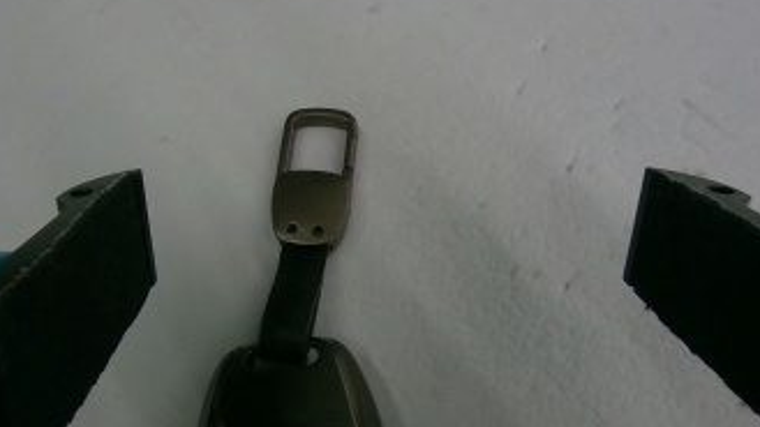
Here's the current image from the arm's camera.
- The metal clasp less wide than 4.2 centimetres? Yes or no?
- yes
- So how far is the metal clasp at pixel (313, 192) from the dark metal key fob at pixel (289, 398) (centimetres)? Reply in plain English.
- Around 5.1 centimetres.
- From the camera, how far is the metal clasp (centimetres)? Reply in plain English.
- I'd say 13.2 centimetres.
